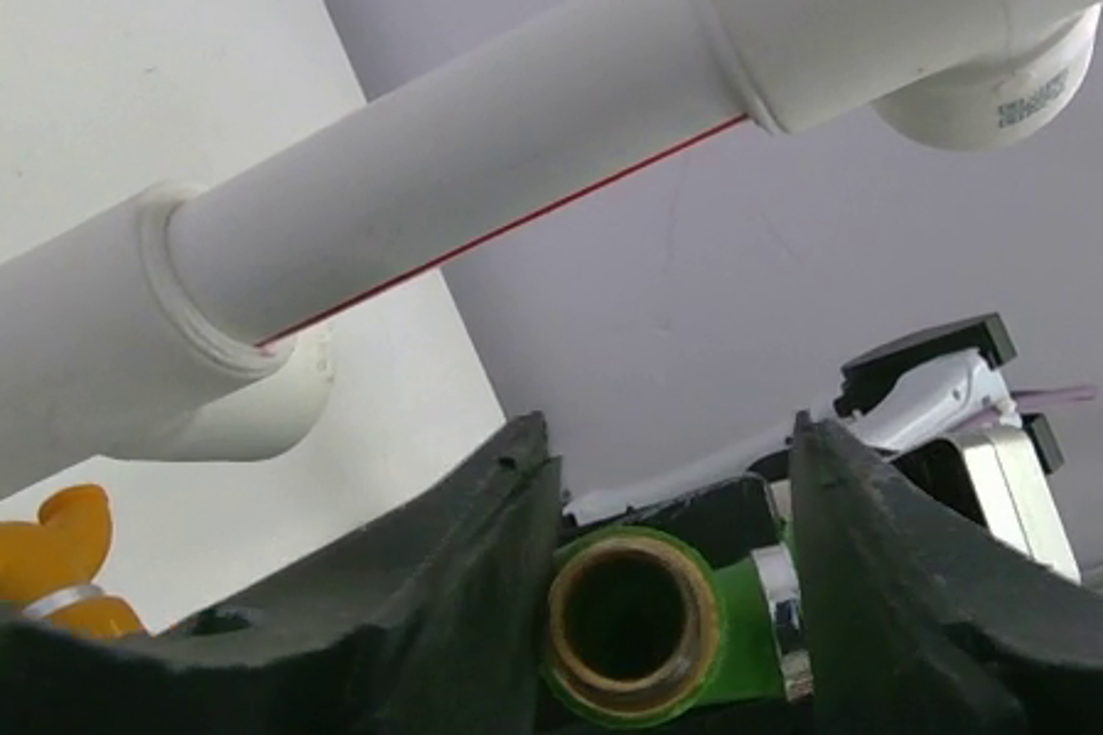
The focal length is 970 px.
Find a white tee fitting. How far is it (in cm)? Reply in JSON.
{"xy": [72, 355], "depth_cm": 13.7}
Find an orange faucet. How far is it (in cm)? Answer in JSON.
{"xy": [38, 564], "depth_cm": 27.8}
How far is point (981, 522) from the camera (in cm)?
20.3
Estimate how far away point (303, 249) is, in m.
0.13
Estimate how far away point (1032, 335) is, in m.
0.84
